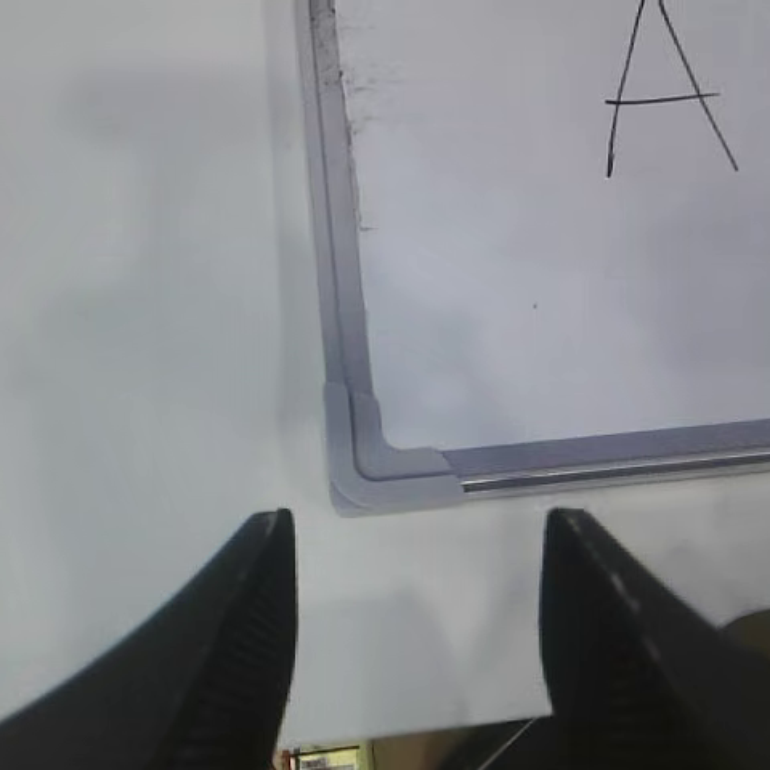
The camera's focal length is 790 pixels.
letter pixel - (663, 90)
